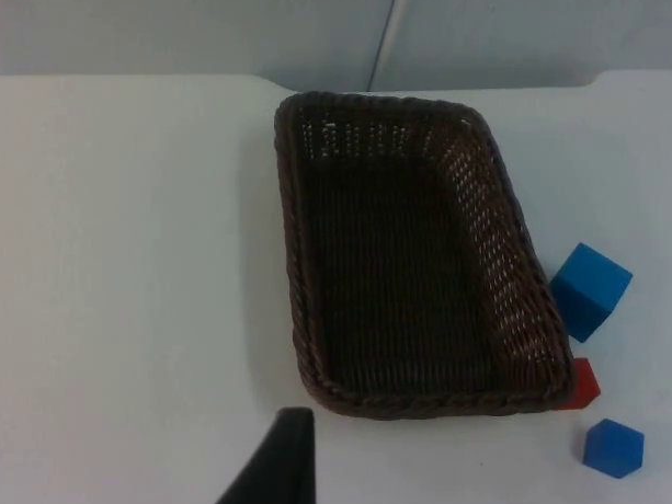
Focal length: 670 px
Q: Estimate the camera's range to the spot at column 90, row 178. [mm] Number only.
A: 569
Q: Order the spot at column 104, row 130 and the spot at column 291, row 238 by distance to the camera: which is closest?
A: spot at column 291, row 238
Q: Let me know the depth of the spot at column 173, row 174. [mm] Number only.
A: 588
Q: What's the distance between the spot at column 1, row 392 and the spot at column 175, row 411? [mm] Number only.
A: 113
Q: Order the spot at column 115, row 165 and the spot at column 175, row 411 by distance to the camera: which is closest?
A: spot at column 175, row 411
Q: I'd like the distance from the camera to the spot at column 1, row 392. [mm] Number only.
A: 443
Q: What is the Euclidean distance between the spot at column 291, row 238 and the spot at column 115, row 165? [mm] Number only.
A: 197
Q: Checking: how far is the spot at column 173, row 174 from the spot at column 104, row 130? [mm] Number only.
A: 79
